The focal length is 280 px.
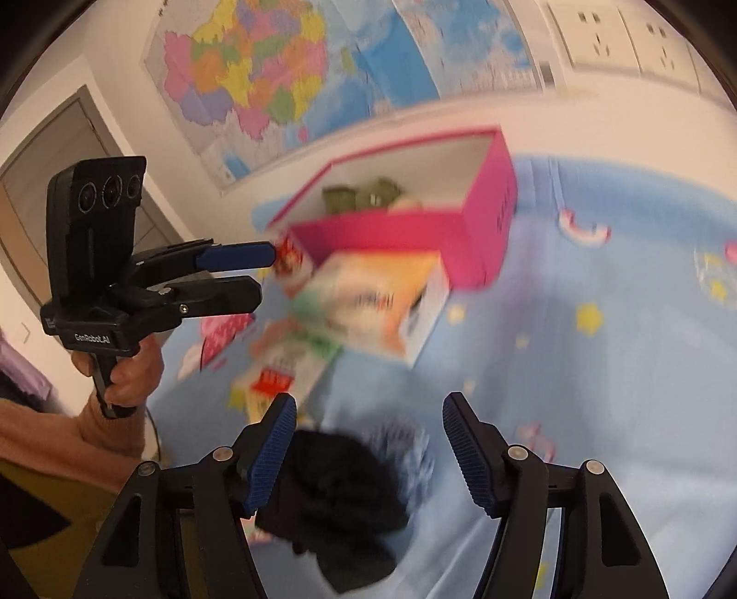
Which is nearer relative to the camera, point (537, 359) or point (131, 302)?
point (131, 302)

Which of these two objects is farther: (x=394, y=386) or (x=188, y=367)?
(x=188, y=367)

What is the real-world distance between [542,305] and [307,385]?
0.685 feet

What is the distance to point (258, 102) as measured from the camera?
1.300ft

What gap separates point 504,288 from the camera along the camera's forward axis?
0.236 meters

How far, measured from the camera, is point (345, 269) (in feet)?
0.847

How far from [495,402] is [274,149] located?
604mm

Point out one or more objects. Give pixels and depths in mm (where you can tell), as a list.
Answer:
- pink box (479, 230): 204 mm
- blue cartoon bedsheet (621, 392)

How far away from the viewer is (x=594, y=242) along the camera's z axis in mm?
217

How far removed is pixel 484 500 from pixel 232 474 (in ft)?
0.235

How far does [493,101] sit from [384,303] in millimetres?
286

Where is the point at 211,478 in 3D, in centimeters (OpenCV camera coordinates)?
(-4.3, 4.1, 5.9)

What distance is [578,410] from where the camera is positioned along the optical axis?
0.465ft

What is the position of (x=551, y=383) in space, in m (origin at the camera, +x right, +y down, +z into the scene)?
(0.124, 0.040, 0.163)

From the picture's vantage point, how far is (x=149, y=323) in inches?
3.98

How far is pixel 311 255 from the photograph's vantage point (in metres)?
0.342

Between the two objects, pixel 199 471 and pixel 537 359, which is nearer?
pixel 199 471

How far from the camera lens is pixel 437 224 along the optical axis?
0.205m
